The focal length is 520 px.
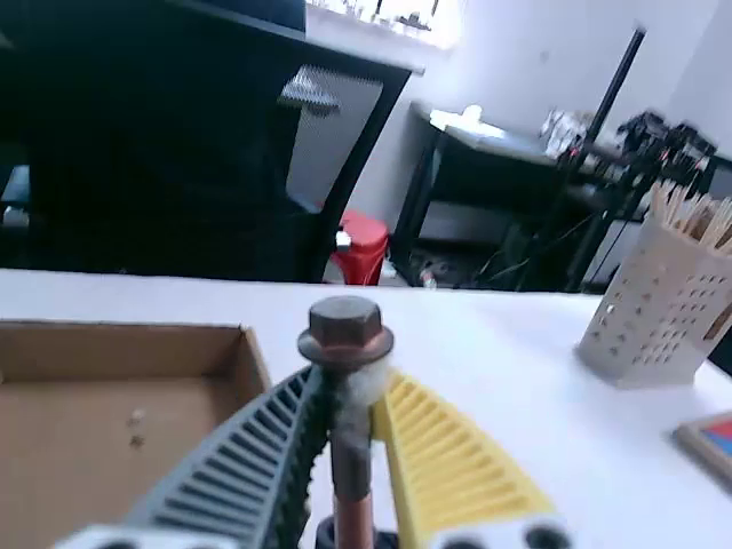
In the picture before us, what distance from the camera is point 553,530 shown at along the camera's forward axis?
0.248ft

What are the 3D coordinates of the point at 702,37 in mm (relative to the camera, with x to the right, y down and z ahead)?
(1496, -1071, 2292)

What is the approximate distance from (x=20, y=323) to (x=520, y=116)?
2.276 metres

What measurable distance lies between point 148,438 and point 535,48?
2.282 metres

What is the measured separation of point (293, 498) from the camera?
9.2 cm

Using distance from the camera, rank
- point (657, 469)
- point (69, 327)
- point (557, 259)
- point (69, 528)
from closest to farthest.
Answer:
point (69, 528) < point (69, 327) < point (657, 469) < point (557, 259)

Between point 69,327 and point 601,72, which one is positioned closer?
point 69,327

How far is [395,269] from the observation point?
2203mm

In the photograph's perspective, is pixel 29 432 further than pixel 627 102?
No

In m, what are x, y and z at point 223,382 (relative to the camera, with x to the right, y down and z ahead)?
(-0.108, 0.079, 0.388)

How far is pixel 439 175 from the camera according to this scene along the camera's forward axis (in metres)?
2.012

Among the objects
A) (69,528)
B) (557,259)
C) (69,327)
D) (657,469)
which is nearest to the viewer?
(69,528)

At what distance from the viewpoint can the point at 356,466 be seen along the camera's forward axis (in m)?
0.121

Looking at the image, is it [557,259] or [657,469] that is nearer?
[657,469]

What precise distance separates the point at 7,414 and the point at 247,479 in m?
0.310

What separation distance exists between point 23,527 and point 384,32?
6.734ft

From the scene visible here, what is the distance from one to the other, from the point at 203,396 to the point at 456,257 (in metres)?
2.122

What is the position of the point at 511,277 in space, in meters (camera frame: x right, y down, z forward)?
(0.607, 0.000, 2.167)

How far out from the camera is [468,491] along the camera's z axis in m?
0.087

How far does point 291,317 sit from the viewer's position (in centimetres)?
50.3

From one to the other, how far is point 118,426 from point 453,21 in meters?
2.088

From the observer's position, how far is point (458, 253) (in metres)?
2.464

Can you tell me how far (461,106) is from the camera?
7.235ft
